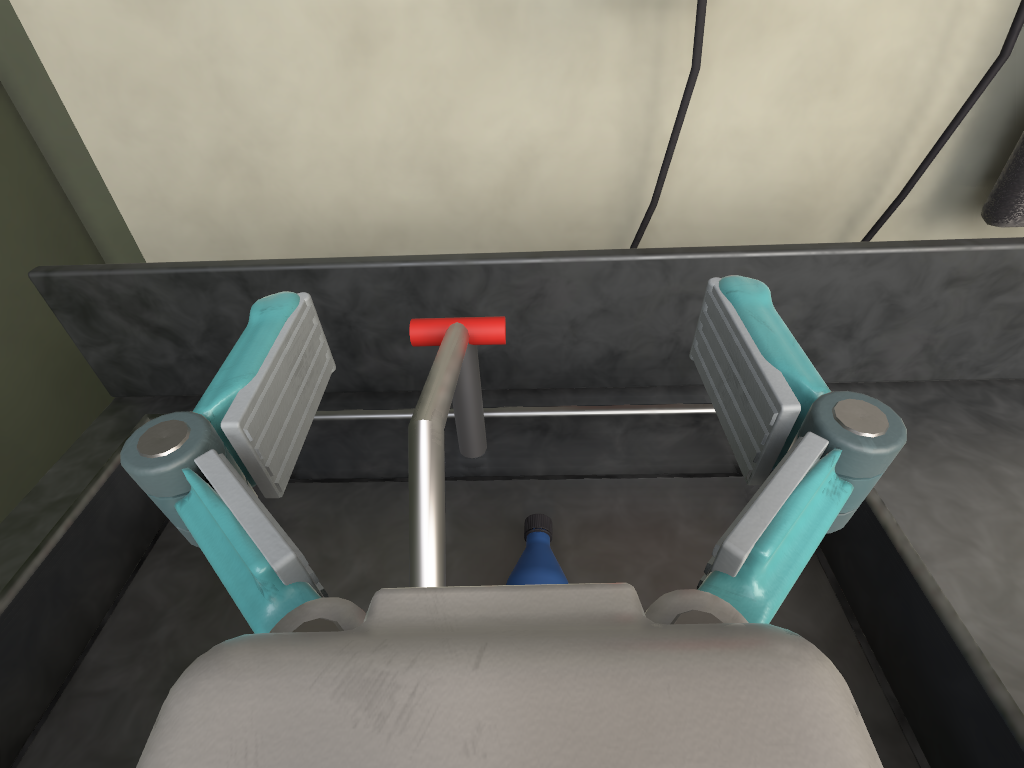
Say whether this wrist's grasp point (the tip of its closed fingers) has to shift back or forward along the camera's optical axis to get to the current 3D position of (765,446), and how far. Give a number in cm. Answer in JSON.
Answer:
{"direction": "back", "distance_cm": 3.4}

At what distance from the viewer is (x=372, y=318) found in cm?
82.6

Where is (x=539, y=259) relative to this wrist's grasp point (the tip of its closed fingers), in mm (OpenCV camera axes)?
(41, -165, 625)

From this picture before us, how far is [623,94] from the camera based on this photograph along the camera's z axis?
1216 millimetres

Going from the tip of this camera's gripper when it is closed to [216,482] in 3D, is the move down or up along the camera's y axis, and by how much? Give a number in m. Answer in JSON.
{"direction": "down", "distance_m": 0.032}

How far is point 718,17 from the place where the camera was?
1121 mm

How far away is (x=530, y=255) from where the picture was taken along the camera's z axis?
76.5 centimetres

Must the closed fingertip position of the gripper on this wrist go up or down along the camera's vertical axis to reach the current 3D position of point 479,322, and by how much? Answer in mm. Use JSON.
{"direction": "up", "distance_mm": 49}

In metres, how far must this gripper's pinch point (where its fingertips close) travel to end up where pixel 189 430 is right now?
0.075

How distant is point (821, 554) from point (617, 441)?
0.927 ft

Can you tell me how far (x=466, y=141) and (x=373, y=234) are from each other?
0.362 metres

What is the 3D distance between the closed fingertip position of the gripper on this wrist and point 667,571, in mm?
576

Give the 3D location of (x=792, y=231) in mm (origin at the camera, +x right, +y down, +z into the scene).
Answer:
(760, -413, 1420)

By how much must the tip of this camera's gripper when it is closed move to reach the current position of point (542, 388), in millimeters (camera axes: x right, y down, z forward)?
(54, 24, 778)

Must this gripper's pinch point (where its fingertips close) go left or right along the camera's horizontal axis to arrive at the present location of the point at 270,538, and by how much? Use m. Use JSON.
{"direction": "left", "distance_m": 0.036}

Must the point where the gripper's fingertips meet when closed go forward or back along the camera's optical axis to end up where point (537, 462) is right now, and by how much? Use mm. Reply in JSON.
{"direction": "forward", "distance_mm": 605}

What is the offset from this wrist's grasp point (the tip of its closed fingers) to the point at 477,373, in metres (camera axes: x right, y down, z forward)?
(-0.038, 0.004, 0.455)

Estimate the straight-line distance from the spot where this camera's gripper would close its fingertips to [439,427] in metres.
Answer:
0.245

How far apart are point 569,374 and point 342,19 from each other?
0.932 meters

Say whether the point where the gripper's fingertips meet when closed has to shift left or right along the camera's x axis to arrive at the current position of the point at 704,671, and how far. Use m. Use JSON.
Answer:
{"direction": "right", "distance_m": 0.019}
